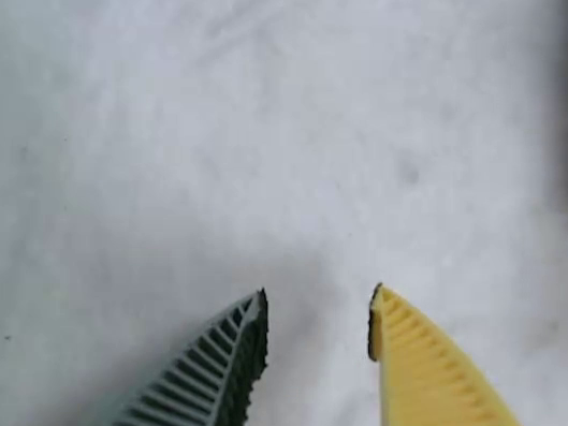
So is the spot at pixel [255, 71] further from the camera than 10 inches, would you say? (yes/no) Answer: no
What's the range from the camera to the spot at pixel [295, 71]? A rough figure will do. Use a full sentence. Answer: From where the picture was taken, the spot at pixel [295, 71] is about 6 inches away.
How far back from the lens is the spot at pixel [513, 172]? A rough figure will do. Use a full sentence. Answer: The spot at pixel [513, 172] appears at a camera distance of 6 inches.
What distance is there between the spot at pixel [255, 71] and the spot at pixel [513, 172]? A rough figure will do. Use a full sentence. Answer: A string stretched from the spot at pixel [255, 71] to the spot at pixel [513, 172] would measure 4 inches.
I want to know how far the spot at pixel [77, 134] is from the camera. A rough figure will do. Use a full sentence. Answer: The spot at pixel [77, 134] has a depth from the camera of 6 inches.
